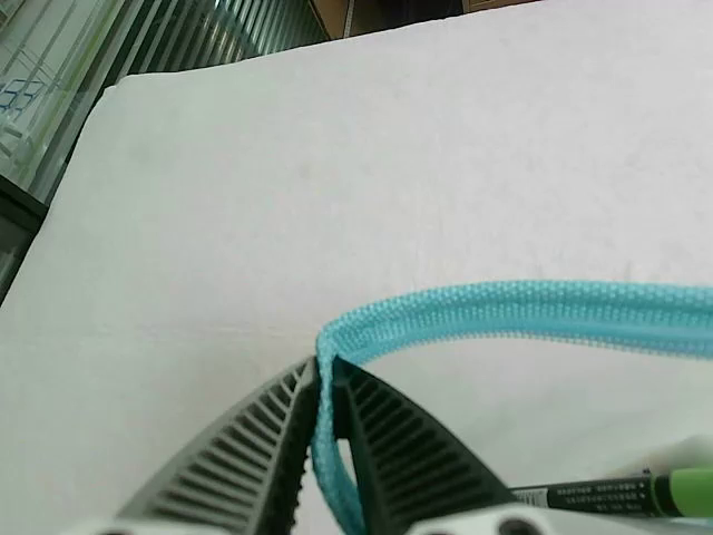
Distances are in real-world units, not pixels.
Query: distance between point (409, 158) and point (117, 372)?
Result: 0.257 m
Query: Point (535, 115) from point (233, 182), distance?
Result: 0.226 m
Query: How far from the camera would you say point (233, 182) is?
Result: 0.395 m
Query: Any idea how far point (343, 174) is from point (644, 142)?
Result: 0.194 m
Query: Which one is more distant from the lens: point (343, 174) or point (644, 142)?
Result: point (343, 174)
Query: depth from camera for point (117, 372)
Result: 0.360 m
